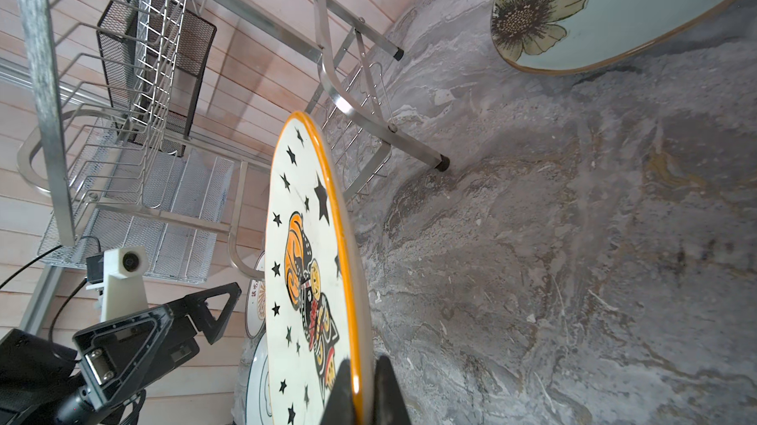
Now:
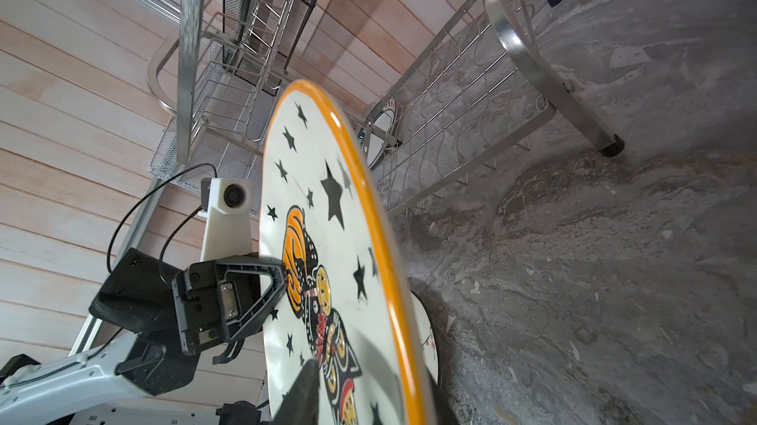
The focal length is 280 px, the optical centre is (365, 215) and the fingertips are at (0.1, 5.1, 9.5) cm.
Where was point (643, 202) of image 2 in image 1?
[464, 201]
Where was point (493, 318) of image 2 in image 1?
[392, 319]
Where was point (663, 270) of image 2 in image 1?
[480, 249]
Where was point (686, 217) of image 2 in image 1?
[486, 207]
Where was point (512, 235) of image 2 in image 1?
[395, 245]
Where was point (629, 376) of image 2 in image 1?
[474, 335]
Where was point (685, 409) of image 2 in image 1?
[503, 347]
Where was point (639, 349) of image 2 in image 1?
[476, 312]
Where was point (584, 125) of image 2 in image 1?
[418, 152]
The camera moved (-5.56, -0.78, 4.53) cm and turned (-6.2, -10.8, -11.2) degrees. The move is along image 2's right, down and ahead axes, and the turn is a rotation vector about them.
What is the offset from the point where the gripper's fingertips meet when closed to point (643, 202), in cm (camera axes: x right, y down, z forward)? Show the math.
Same point in image 1: (464, 201)
Lens distortion: small
Corrected for the turn = (464, 201) rotated by (6.2, 10.8, 11.2) degrees = (533, 195)
Disparity in x = 533 - 643 = -110 px
Pixels from centre = 533 - 365 = 168 px
Depth = (focal length * move right - pixels from centre * move ahead) / disparity = (280 * (-5.56) - 168 * 4.53) / (-110) = (-1556.8 - 761.04) / (-110) = -2317.84 / (-110) = 21.1 cm
Right of the camera ≈ 21.1 cm
Down from the camera ≈ -0.9 cm
From the fingertips = (right, down, depth) - fingertips = (21.1, -0.9, 21.1) - (0.1, 5.1, 9.5) = (21.0, -6.0, 11.6) cm
Between the fingers? no
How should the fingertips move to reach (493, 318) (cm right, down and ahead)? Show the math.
Same point in image 1: (392, 319)
Lens distortion: small
Corrected for the turn = (392, 319) rotated by (6.2, 10.8, 11.2) degrees = (427, 297)
Disparity in x = 427 - 493 = -66 px
Pixels from centre = 427 - 365 = 62 px
Depth = (focal length * move right - pixels from centre * move ahead) / disparity = (280 * (-5.56) - 62 * 4.53) / (-66) = (-1556.8 - 280.86) / (-66) = -1837.66 / (-66) = 27.8 cm
Right of the camera ≈ 12.9 cm
Down from the camera ≈ 9.6 cm
From the fingertips = (right, down, depth) - fingertips = (12.9, 9.6, 27.8) - (0.1, 5.1, 9.5) = (12.8, 4.5, 18.3) cm
Between the fingers? no
